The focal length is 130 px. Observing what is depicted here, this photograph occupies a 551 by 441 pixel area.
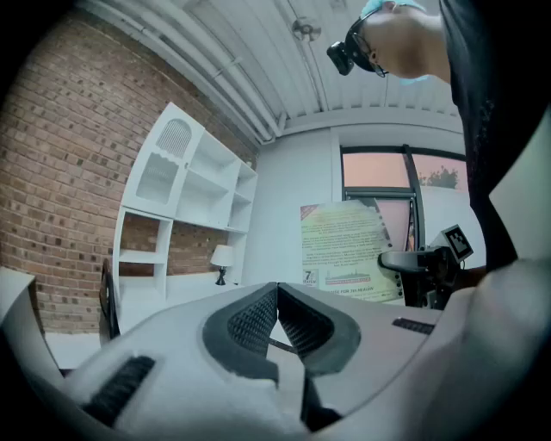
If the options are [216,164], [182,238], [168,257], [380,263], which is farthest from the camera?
[216,164]

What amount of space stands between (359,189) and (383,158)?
645mm

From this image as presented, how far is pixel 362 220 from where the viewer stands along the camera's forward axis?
211 millimetres

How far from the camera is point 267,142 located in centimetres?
164.1

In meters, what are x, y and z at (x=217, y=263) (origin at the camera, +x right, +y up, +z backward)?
(-0.495, -0.376, -1.028)

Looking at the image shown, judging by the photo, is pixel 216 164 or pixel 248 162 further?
pixel 248 162

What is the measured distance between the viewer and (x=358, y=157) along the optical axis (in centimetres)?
154.0

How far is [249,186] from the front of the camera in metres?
1.326

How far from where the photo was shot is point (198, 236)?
42.70 inches

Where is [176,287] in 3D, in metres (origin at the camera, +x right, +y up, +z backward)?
(-0.701, -0.476, -0.728)

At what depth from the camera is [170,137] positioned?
1.810 feet

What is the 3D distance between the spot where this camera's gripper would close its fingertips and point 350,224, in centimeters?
17.4

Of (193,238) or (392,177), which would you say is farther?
(392,177)

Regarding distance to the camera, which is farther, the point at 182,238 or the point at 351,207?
the point at 182,238

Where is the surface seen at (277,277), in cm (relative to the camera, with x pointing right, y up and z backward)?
(2.5, -62.0, -132.7)

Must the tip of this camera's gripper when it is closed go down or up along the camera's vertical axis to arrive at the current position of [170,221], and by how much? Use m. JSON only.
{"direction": "up", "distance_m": 0.044}

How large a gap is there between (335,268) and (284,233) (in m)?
1.212

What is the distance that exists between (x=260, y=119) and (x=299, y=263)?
178.2cm

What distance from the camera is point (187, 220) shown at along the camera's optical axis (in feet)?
2.379

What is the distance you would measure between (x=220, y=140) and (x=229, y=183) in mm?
604

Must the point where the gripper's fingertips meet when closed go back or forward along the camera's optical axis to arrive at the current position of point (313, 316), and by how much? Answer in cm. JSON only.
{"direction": "back", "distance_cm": 4.5}

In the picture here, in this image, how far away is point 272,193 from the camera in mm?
1594

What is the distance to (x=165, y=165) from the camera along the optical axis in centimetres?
56.4

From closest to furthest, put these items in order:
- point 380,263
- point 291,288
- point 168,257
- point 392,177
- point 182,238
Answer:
point 291,288, point 380,263, point 168,257, point 182,238, point 392,177

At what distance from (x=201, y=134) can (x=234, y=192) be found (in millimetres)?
505

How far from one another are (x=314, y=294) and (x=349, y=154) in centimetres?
208.6

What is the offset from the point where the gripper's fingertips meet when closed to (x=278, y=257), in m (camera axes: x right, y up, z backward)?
(0.026, -0.358, -1.265)
